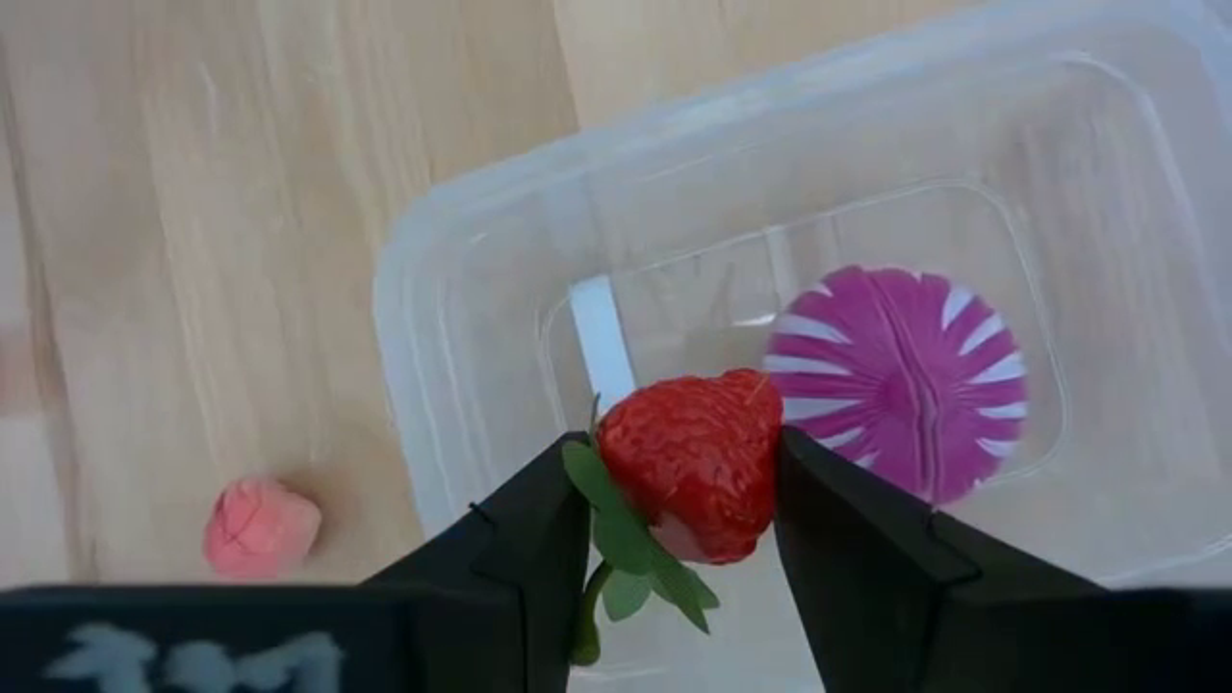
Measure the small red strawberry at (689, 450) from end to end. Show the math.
Actual size ≈ 2.9 cm
Opposite edges: (689, 378), (689, 559)
Apparent size = 559 − 378 = 181 px
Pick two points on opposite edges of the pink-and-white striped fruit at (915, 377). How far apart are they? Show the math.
Actual size ≈ 5.4 cm
Opposite edges: (789, 309), (1019, 434)
Apparent size = √((1019 − 789)² + (434 − 309)²) = 262 px
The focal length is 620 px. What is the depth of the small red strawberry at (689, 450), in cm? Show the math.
Depth = focal length × actual size ÷ apparent size = 620 × 2.9 ÷ 181 = 9.9 cm
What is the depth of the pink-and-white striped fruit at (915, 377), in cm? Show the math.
Depth = focal length × actual size ÷ apparent size = 620 × 5.4 ÷ 262 = 12.8 cm
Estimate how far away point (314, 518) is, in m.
0.18
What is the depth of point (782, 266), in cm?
17.3
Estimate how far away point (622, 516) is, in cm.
9.4
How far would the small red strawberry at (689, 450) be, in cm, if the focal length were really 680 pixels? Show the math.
Depth = focal length × actual size ÷ apparent size = 680 × 2.9 ÷ 181 = 10.9 cm
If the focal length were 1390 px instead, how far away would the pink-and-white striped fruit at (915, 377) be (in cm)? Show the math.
Depth = focal length × actual size ÷ apparent size = 1390 × 5.4 ÷ 262 = 28.6 cm
